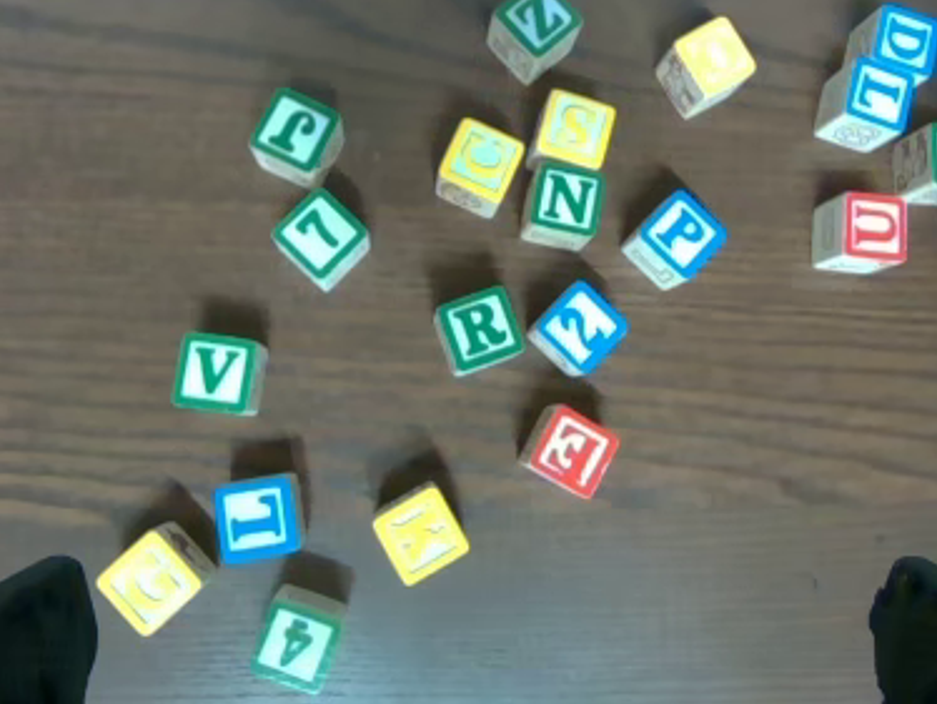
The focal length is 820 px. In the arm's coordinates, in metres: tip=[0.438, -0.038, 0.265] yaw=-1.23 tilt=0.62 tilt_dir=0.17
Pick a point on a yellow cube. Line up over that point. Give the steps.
Yellow cube: pixel (417, 529)
Spot straight below the gripper: (403, 493)
Gap right in the picture ≈ 0.005 m
Gap up in the picture ≈ -0.015 m
Picture right, in the arm's axes = (cos(yaw), sin(yaw)) = (cos(-1.23), sin(-1.23)) = (0.334, -0.942)
Picture up, in the arm's axes = (-sin(yaw), cos(yaw)) = (0.942, 0.334)
Move = gap right * picture right + gap up * picture up = 0.005 * (0.334, -0.942) + (-0.015) * (0.942, 0.334) = (-0.012, -0.010) m
Goal = tip + move = (0.438, -0.038) + (-0.012, -0.010) = (0.426, -0.048) m
Distance to move = sqrt((-0.012)^2 + (-0.010)^2) = 0.016 m
Lined up before the move (within 0.02 m)? 0.016 < 0.02, so yes
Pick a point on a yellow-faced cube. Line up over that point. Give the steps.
Yellow-faced cube: pixel (161, 569)
Spot straight below the gripper: (403, 493)
Gap right in the picture ≈ -0.094 m
Gap up in the picture ≈ -0.029 m
Picture right, in the arm's axes = (cos(yaw), sin(yaw)) = (cos(-1.23), sin(-1.23)) = (0.334, -0.942)
Picture up, in the arm's axes = (-sin(yaw), cos(yaw)) = (0.942, 0.334)
Move = gap right * picture right + gap up * picture up = -0.094 * (0.334, -0.942) + (-0.029) * (0.942, 0.334) = (-0.059, 0.079) m
Goal = tip + move = (0.438, -0.038) + (-0.059, 0.079) = (0.379, 0.041) m
Distance to move = sqrt((-0.059)^2 + 0.079^2) = 0.099 m
Lined up before the move (within 0.02 m)? 0.099 >= 0.02, so no
